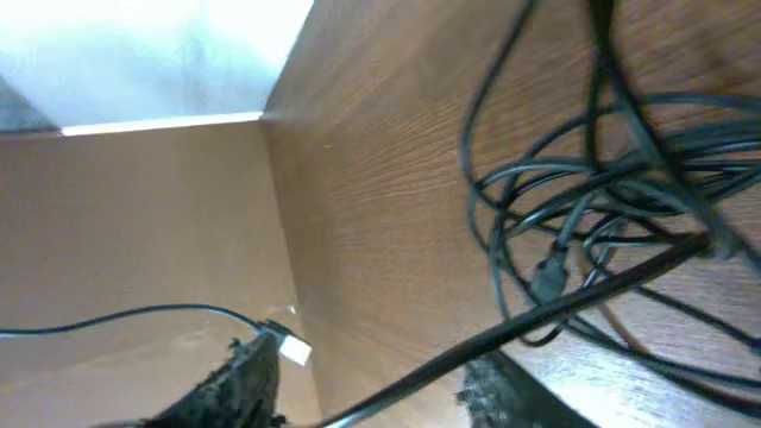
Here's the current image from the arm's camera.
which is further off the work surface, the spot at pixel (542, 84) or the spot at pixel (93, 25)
The spot at pixel (93, 25)
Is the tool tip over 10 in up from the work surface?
No
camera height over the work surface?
6.8 in
